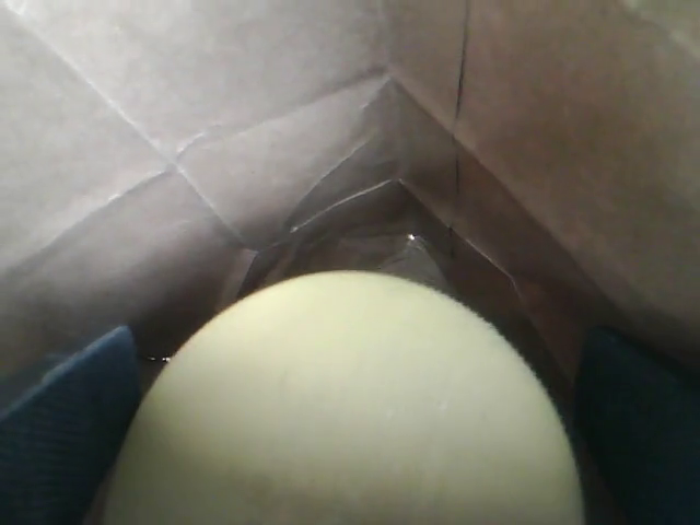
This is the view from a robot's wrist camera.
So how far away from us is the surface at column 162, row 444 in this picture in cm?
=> The camera depth at the surface at column 162, row 444 is 6.8 centimetres.
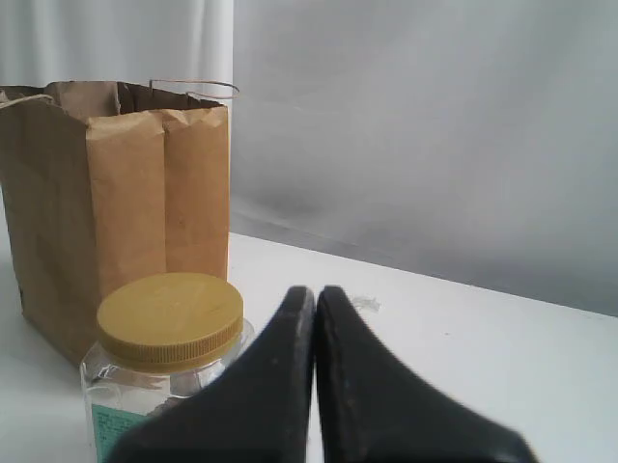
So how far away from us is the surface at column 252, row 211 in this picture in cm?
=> The camera depth at the surface at column 252, row 211 is 100.4 centimetres.
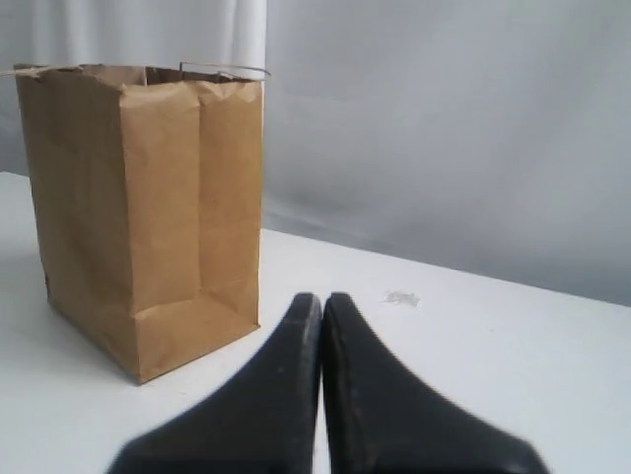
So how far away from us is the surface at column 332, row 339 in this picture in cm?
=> The camera depth at the surface at column 332, row 339 is 9.4 centimetres.
